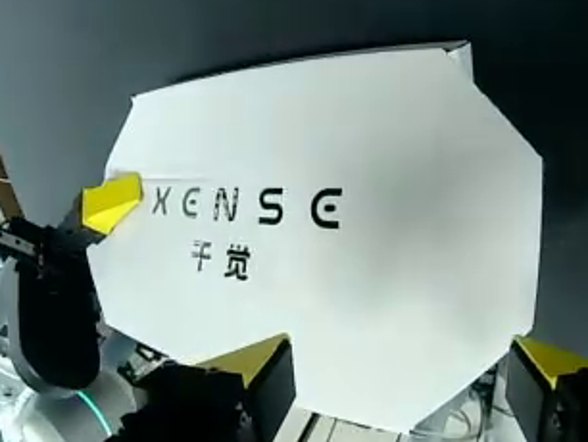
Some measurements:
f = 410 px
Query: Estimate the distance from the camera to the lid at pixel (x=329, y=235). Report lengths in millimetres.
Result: approximately 157 millimetres
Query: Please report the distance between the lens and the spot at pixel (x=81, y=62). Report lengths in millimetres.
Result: approximately 313 millimetres
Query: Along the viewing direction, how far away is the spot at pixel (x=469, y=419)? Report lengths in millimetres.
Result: approximately 1080 millimetres
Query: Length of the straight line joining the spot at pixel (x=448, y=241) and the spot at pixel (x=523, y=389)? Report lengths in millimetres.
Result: approximately 59 millimetres
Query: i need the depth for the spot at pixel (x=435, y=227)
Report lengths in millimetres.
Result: approximately 136 millimetres
